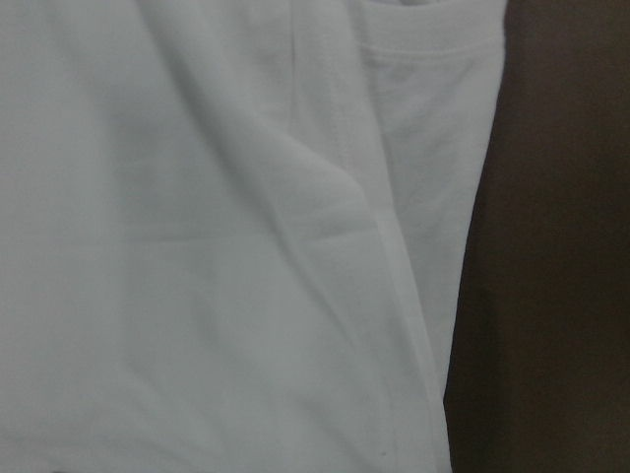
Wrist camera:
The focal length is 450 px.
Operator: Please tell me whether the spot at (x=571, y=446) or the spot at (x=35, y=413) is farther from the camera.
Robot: The spot at (x=35, y=413).
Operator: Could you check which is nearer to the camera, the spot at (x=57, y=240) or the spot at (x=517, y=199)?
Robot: The spot at (x=517, y=199).
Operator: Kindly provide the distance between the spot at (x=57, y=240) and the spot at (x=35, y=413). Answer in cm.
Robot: 9.6 centimeters.
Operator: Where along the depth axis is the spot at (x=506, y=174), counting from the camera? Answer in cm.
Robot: 20.4 centimeters.
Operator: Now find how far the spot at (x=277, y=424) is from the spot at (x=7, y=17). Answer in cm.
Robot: 27.0 centimeters.
